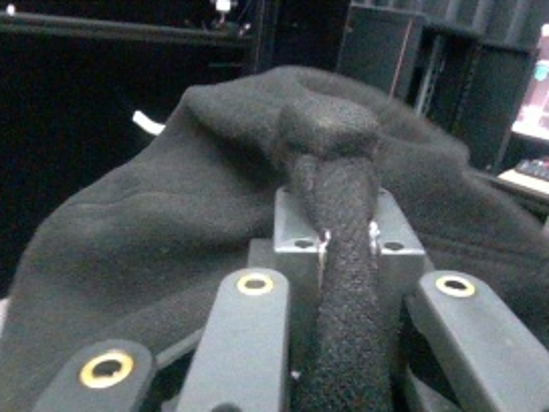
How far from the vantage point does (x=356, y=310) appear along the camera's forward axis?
0.079 m

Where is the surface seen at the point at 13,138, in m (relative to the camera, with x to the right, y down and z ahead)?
(-0.685, -0.178, 1.160)

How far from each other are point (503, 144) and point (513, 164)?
8.4 centimetres

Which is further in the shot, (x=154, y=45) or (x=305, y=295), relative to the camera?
(x=154, y=45)

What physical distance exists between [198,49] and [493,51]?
1182mm

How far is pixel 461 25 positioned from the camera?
166.7 cm

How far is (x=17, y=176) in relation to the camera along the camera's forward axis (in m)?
1.208

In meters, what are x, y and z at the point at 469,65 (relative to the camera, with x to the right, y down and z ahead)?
(0.806, -0.581, 1.776)

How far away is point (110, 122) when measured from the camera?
1.303m

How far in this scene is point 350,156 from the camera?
10.6 centimetres

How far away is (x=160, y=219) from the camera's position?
136mm

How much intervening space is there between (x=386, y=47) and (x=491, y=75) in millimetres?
650

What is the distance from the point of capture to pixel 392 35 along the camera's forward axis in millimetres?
1348

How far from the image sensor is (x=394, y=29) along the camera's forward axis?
1342 millimetres

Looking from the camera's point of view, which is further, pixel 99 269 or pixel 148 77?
pixel 148 77

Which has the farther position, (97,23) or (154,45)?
(154,45)

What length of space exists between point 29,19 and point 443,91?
5.096ft

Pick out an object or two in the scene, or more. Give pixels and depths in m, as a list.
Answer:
- cap [162, 219]: 0.136 m
